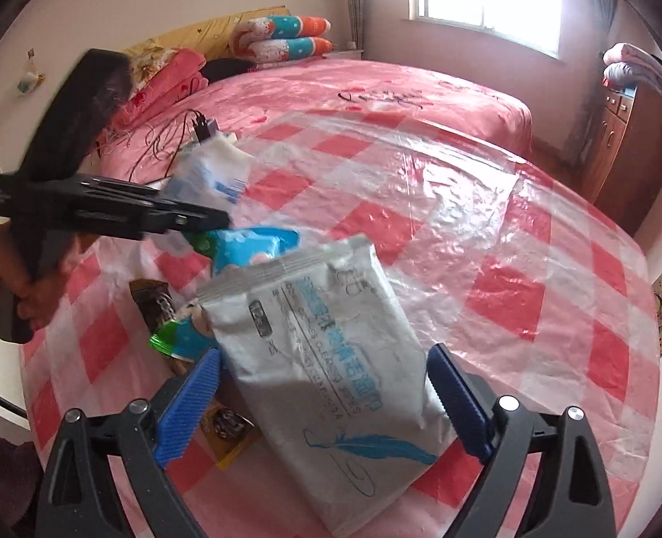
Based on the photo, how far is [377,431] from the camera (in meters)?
0.089

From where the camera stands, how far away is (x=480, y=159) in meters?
0.274

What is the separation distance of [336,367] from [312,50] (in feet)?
7.461

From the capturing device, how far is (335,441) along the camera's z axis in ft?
0.296

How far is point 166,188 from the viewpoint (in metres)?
0.165

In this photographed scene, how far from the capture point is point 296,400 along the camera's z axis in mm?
98

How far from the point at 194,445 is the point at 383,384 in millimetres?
111

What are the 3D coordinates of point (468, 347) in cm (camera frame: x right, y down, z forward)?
(8.2, 4.6, 14.0)

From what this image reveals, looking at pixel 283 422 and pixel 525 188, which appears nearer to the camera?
pixel 283 422

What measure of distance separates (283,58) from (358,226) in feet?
6.536

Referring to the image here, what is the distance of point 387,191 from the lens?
239mm

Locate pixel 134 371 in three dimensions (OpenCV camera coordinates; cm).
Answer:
(-13.7, 7.0, 14.0)

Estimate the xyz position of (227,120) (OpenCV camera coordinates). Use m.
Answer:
(-0.340, -0.497, 0.749)

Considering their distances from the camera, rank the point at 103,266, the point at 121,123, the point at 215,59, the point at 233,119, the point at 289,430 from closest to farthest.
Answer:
the point at 289,430
the point at 103,266
the point at 233,119
the point at 121,123
the point at 215,59

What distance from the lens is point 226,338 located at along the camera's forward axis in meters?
0.111

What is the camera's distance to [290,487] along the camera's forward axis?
99 mm

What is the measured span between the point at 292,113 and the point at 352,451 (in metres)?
0.483

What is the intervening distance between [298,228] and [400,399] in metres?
0.157

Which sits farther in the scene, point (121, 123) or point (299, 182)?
point (121, 123)

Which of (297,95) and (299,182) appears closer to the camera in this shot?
(299,182)

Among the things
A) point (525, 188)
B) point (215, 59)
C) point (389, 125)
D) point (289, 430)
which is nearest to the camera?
point (289, 430)

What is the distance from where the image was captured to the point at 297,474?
8.7 cm

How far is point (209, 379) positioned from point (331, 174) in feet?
0.742
